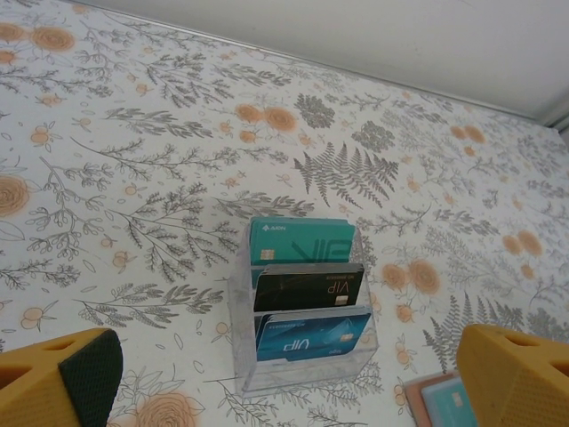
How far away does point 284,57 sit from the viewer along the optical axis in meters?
0.51

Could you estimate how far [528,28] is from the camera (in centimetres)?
58.2

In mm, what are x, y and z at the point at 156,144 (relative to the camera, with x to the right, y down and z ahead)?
(-127, -70, 355)

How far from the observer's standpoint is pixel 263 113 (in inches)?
17.04

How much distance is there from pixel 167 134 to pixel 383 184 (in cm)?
26.4

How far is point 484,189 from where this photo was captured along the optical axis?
0.52m

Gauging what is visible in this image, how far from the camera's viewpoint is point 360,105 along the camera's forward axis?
0.51 meters

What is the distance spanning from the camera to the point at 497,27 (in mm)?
574

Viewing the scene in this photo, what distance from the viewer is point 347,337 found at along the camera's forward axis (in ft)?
0.94

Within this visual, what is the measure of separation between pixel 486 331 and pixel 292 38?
1.841ft

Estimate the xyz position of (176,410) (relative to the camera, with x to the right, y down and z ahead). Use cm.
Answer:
(-7.4, 14.0, 24.7)

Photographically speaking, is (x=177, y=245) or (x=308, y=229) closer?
(x=308, y=229)

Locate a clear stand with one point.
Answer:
(240, 302)

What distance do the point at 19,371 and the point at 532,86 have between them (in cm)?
88.9

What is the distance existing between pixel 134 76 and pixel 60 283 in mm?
243

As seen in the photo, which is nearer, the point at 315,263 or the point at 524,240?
the point at 315,263

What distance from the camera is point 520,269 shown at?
0.45 m

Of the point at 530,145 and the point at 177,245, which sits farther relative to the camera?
the point at 530,145
